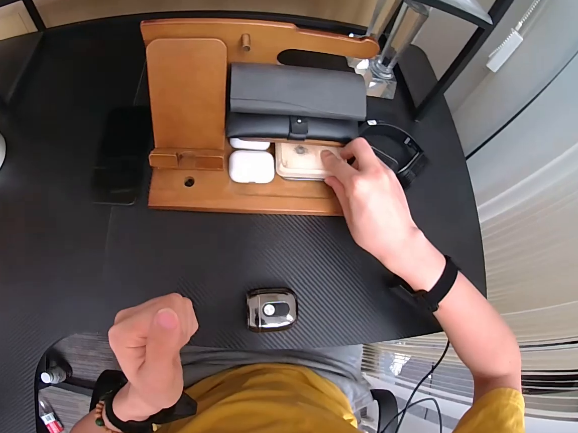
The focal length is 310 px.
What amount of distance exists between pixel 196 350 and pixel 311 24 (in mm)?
744

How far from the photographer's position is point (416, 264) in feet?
1.079

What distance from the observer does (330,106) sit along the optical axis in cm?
33.8

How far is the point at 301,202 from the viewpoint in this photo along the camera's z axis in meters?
0.421

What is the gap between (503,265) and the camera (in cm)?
46.0

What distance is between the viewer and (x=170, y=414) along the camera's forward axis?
0.914ft

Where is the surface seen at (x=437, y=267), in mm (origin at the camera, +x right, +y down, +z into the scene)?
(175, 60, 329)

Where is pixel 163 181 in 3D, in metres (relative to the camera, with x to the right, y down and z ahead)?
(-0.163, -0.045, 0.382)

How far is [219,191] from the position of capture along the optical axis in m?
0.395

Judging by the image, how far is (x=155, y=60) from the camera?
0.282m

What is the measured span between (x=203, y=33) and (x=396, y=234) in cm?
30.3

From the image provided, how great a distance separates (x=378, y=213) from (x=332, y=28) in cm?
50.8

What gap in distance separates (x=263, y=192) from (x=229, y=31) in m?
0.208

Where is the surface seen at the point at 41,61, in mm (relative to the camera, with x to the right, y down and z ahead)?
(-466, -306, 401)

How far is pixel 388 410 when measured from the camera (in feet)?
1.700

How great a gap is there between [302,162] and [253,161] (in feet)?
0.209

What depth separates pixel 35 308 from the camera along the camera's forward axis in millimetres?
311
